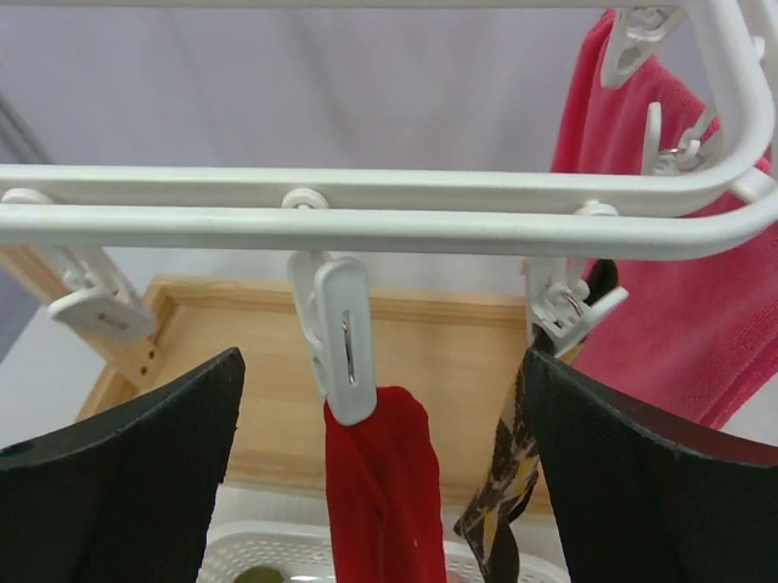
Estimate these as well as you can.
Determine how far the end effector tips are from the pink cloth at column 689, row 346.
Options: 451 mm | 194 mm | 296 mm | 127 mm
Answer:
194 mm
